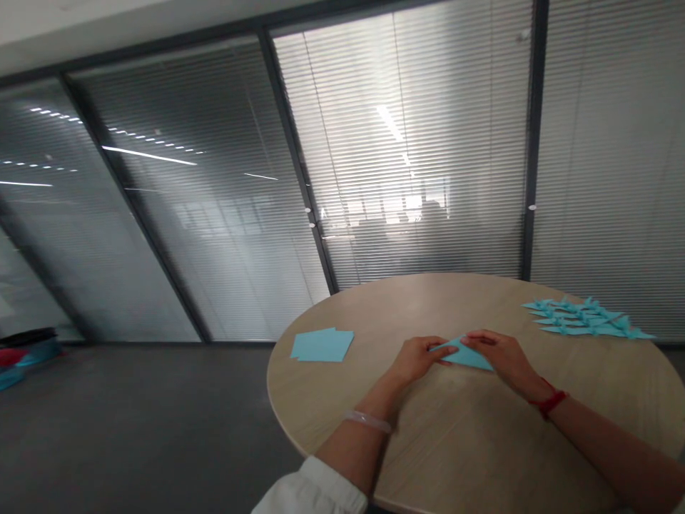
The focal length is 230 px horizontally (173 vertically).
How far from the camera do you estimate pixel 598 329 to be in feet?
1.26

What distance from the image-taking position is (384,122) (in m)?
2.54

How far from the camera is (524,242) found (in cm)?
99.2

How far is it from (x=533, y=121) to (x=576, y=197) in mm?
476

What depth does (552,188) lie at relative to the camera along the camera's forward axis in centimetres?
86.3

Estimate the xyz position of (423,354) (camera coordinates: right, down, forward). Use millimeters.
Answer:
(131, 212, 353)

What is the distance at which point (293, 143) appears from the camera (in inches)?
46.53

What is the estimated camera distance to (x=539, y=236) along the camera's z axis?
94.8cm

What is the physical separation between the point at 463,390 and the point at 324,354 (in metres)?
0.30

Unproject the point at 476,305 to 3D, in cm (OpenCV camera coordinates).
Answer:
(39.8, 19.3, 61.0)

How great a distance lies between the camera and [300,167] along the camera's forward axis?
1.23 m

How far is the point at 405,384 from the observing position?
320 mm

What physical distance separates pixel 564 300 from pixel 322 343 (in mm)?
668

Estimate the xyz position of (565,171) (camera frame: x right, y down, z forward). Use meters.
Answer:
(0.994, -0.520, 0.831)

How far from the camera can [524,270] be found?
1.03m
